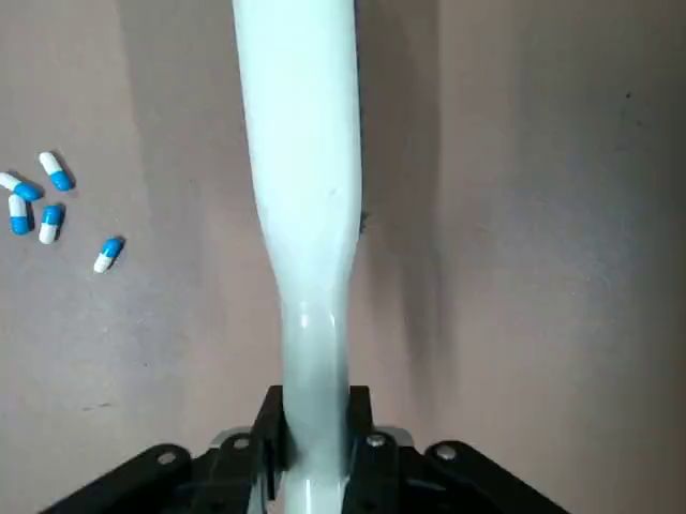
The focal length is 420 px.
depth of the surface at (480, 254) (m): 0.243
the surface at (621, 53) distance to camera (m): 0.226
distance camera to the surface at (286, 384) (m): 0.130
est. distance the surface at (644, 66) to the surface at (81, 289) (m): 0.339
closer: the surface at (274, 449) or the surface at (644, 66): surface at (274, 449)
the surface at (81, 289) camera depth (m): 0.234
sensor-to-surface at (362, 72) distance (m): 0.221
